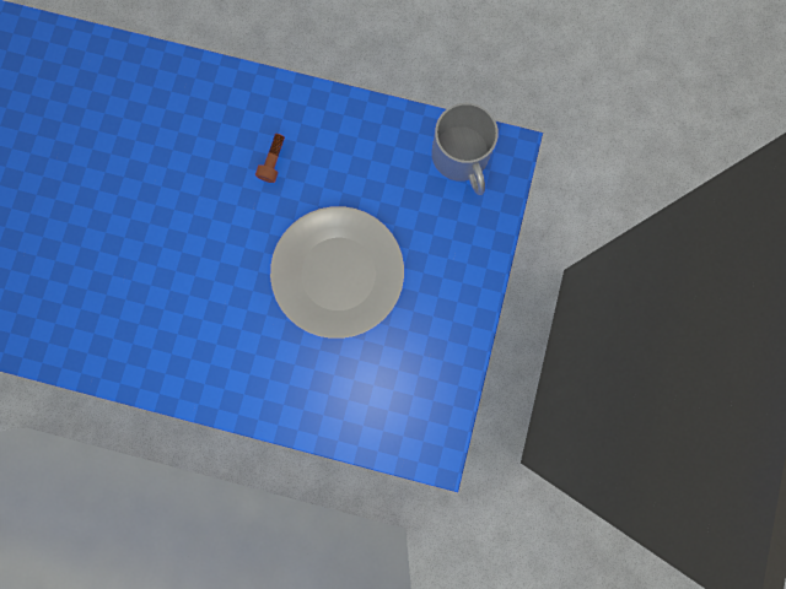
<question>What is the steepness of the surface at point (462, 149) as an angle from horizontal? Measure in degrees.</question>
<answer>0</answer>
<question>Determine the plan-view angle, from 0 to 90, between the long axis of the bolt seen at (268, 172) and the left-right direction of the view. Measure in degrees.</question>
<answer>73</answer>
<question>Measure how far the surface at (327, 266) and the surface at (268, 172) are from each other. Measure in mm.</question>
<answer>158</answer>
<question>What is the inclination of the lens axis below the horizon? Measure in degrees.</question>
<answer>83</answer>
